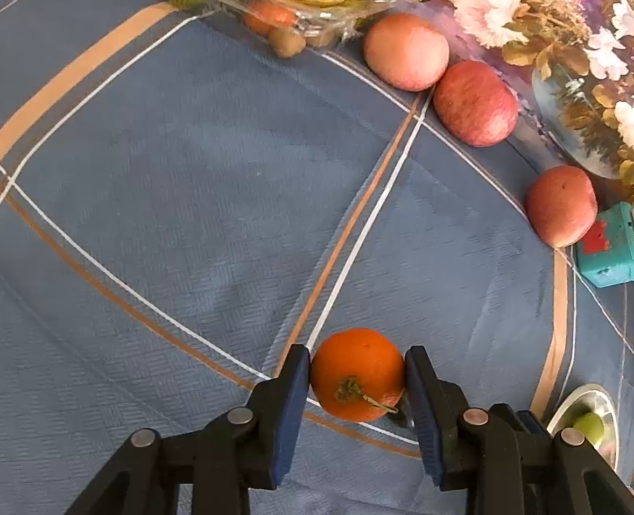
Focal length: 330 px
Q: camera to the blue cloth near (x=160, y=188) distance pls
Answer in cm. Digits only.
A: 16.1
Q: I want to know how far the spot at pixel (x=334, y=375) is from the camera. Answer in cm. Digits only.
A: 10.6
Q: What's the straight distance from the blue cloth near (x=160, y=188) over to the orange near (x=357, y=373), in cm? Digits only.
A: 13.6
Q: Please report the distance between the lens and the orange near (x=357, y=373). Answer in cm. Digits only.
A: 10.5
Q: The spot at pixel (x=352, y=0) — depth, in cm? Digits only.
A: 19.0
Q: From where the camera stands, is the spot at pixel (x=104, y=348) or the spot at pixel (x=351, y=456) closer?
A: spot at pixel (x=104, y=348)
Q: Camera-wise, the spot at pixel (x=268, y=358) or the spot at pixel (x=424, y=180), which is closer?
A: spot at pixel (x=268, y=358)
